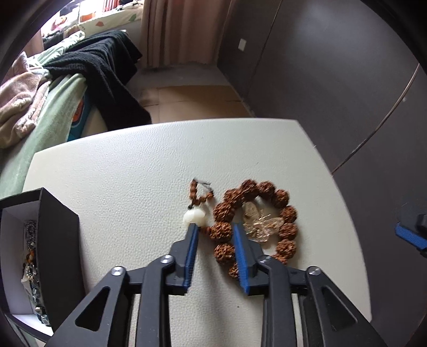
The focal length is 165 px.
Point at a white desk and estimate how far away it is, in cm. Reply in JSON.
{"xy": [128, 171], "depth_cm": 15.0}
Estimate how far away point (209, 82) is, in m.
1.09
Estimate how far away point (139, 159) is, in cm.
15.8
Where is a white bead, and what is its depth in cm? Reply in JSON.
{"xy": [194, 215], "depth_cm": 13.1}
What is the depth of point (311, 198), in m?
0.17
